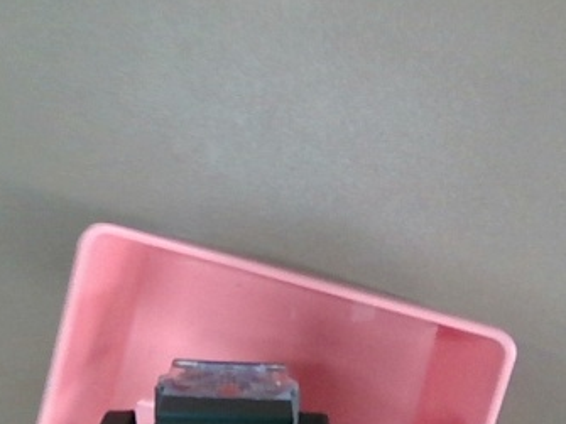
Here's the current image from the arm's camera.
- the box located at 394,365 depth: 278 mm
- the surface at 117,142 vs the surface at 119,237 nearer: The surface at 119,237
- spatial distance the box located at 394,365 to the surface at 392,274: 39 mm
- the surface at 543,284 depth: 277 mm
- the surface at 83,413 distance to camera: 245 mm
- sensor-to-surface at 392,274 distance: 279 mm
